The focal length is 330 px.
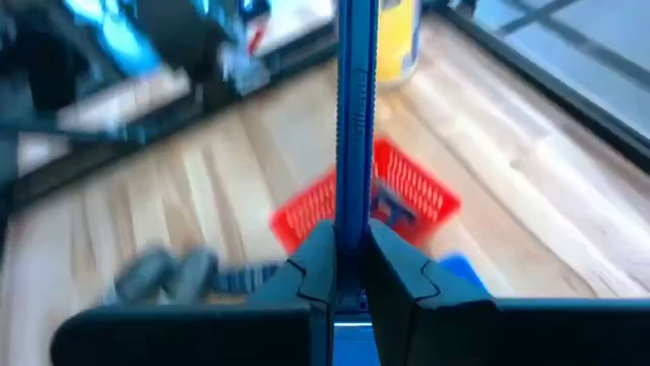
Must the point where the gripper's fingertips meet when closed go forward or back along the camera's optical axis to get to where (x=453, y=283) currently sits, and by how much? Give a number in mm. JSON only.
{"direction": "back", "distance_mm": 45}

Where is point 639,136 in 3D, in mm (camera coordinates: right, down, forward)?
(326, -47, 338)

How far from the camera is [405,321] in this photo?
0.211 feet

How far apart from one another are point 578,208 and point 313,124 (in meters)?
0.318

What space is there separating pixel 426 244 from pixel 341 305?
26.3 centimetres

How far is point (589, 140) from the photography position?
361mm

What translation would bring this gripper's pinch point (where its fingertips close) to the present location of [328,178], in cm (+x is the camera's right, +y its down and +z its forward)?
(-0.5, -2.3, 23.7)

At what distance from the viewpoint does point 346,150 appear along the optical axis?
9.1cm

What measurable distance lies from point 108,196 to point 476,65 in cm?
54.9

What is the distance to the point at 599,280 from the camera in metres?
0.292

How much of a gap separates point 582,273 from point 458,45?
0.338 meters

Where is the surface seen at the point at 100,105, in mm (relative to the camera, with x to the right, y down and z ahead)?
(-396, -137, 583)

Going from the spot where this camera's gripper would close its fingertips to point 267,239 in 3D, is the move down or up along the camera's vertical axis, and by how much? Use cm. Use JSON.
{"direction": "down", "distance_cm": 4.7}

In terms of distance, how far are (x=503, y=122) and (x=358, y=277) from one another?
379 mm

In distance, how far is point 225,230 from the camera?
401 mm

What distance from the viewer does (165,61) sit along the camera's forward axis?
15.54 inches

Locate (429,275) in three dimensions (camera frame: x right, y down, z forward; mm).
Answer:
(22, 19, 68)

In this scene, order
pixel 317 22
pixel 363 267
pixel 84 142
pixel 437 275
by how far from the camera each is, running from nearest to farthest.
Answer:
pixel 437 275, pixel 363 267, pixel 84 142, pixel 317 22

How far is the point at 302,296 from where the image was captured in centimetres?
6.0

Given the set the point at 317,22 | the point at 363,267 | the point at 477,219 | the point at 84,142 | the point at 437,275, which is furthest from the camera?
the point at 317,22

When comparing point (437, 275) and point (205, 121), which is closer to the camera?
point (437, 275)

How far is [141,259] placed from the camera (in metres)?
0.356

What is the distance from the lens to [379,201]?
355 mm

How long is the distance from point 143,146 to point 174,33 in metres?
0.182

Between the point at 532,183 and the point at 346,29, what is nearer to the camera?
the point at 346,29

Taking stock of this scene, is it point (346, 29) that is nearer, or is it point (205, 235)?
point (346, 29)

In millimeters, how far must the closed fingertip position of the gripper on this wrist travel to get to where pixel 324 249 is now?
30
